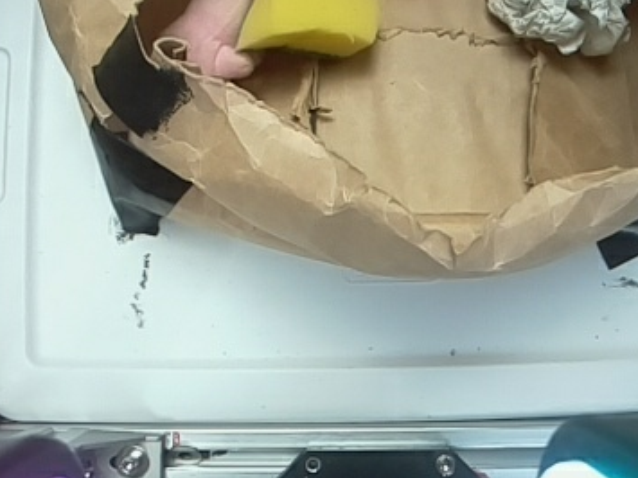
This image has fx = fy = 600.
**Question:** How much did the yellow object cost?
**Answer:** I can't tell its price from the photo.

**Question:** distance from camera to the point at (459, 306)? (Unit: inches) Leave out the unit.
**Answer:** 11.2

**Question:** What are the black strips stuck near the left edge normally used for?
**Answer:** Sticking or holding things in place

**Question:** Where along the depth axis is the point at (270, 256), counting from the camera? (Unit: inches) Leave out the unit.
**Answer:** 11.3

**Question:** What distance separates the white table at pixel (378, 338) from the camera? (Unit: inches) Leave out the unit.
**Answer:** 11.1

**Question:** Could you estimate how far the point at (392, 33) is from the camera? (Unit: inches) Leave out the unit.
**Answer:** 11.7

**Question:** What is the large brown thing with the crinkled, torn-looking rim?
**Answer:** A paper bag

